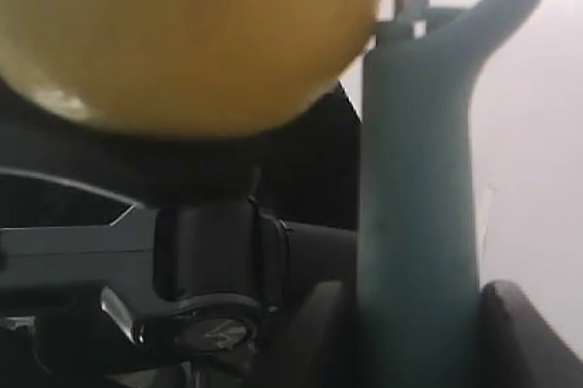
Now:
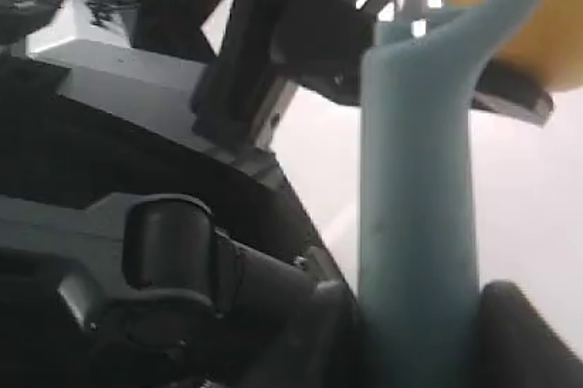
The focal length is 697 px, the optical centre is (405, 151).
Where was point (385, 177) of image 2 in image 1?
moved
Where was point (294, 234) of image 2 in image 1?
hidden
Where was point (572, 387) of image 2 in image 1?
on the gripper
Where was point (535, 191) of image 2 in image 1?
out of view
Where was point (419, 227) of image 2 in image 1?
moved
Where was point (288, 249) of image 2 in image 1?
hidden
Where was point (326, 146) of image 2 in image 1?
hidden
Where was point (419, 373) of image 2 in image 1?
moved
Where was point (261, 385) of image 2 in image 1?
on the gripper
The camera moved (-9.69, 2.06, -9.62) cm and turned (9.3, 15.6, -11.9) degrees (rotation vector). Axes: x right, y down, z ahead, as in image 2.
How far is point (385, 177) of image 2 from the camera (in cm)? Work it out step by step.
In image 1: it moved, so can't triangulate
Estimated depth ≈ 10.9 cm
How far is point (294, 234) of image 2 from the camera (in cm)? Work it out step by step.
In image 1: hidden, so can't triangulate
Estimated depth ≈ 65.4 cm
